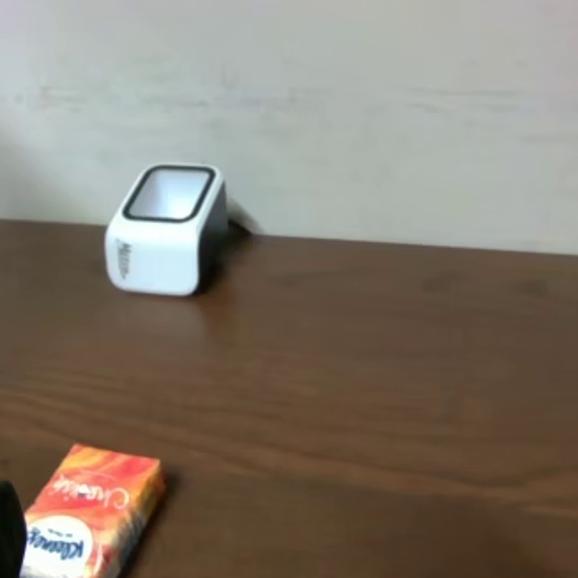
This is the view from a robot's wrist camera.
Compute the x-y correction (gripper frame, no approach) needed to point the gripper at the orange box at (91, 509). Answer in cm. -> 10.3 cm to the left, then 12.7 cm down
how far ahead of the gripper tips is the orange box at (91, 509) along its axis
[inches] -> Approximately 5.4 in
